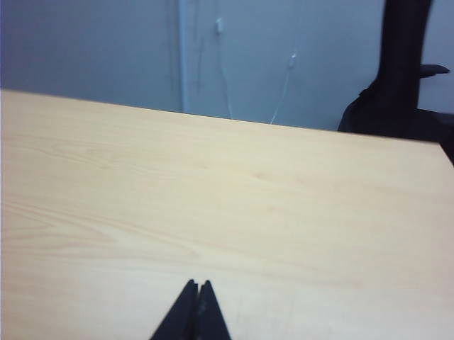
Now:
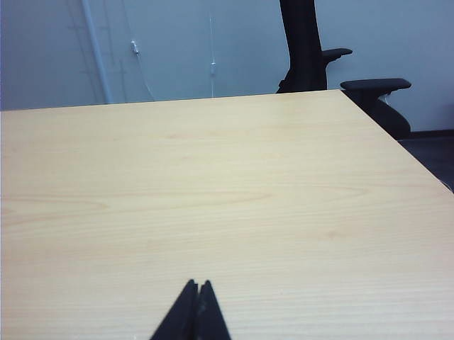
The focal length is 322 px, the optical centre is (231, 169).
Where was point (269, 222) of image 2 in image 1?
[357, 323]
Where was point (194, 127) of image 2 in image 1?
[281, 167]
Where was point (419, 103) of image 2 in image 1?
out of view
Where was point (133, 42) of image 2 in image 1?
[218, 21]
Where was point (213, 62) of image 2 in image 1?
[293, 55]
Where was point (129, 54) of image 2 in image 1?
[212, 32]
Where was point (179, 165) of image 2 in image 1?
[266, 218]
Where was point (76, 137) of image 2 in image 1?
[169, 154]
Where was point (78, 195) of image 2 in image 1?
[173, 235]
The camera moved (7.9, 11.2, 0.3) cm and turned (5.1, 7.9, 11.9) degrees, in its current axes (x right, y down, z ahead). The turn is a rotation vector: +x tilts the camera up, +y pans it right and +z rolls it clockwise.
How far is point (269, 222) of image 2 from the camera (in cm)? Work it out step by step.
In image 1: (357, 323)
Lens distortion: small
Corrected for the turn = (357, 323) rotated by (-5.1, -7.9, -11.9) degrees = (344, 326)
Disparity in y = 326 - 222 = 104 px
Pixels from centre = 326 - 169 = 157 px
Depth = (focal length × move down - pixels from centre × move ahead) / disparity = (322 × 11.2 - 157 × 0.3) / 104 = (3606.4 - 47.1) / 104 = 3559.3 / 104 = 34.2 cm
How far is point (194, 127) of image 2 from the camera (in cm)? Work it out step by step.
In image 1: (281, 167)
Lens distortion: small
Corrected for the turn = (281, 167) rotated by (-5.1, -7.9, -11.9) degrees = (238, 190)
Disparity in y = 190 - 127 = 63 px
Pixels from centre = 190 - 169 = 21 px
Depth = (focal length × move down - pixels from centre × move ahead) / disparity = (322 × 11.2 - 21 × 0.3) / 63 = (3606.4 - 6.3) / 63 = 3600.1 / 63 = 57.1 cm
